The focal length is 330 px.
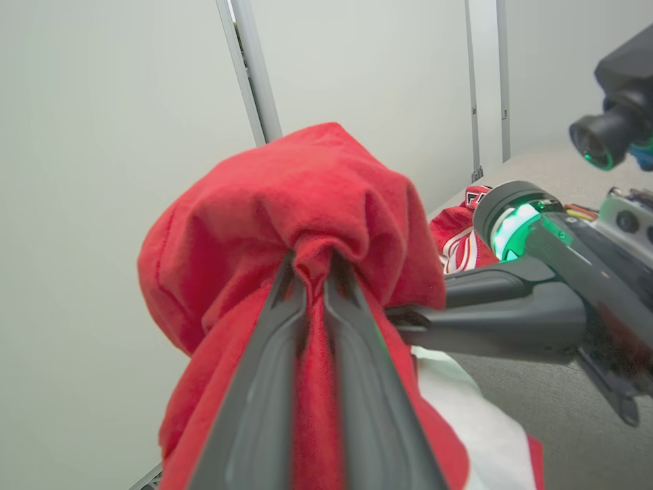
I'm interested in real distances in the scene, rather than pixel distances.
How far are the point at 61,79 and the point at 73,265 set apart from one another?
0.944 feet

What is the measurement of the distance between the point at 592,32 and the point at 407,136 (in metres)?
0.630

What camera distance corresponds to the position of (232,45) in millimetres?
654

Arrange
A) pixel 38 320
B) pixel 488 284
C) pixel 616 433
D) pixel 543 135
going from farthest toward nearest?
pixel 543 135
pixel 38 320
pixel 616 433
pixel 488 284

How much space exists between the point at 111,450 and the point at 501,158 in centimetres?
153.4

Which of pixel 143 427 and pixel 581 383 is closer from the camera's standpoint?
pixel 581 383

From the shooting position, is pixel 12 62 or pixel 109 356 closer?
pixel 12 62

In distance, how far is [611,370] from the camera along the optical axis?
0.112 m

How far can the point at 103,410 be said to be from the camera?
59.3cm

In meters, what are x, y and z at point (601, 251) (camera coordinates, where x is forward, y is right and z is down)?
(0.117, 0.098, 0.002)

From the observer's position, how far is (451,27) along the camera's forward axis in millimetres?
1150

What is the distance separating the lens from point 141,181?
1.902 ft

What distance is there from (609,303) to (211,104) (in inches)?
27.27

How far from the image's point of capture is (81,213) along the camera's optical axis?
52.3 cm

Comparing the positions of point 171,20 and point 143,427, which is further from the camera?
point 143,427

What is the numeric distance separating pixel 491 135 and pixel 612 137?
1438mm

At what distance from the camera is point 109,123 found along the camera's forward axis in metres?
0.531

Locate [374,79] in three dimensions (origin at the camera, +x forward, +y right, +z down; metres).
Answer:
(0.943, 0.139, -0.476)

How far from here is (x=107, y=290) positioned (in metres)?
0.569

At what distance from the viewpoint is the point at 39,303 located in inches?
19.79

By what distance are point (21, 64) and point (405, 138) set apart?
0.954 m

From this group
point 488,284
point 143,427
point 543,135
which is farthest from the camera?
point 543,135

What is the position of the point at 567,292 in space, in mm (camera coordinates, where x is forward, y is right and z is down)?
(118, 86, 17)
